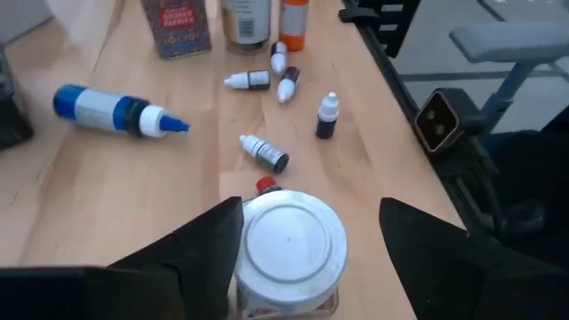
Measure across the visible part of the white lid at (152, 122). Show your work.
True span ≈ 2.7 cm
Edges: (152, 105), (152, 136)
Apparent span = 136 - 105 = 31 px
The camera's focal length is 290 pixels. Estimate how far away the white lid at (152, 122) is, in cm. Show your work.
Distance from the camera = focal length × true span / apparent span = 290 × 2.7 / 31 = 25.3 cm
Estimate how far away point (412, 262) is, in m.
0.084
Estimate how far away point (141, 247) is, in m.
0.211
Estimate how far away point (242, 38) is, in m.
0.336
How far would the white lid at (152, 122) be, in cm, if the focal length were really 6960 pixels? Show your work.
Distance from the camera = focal length × true span / apparent span = 6960 × 2.7 / 31 = 606.2 cm
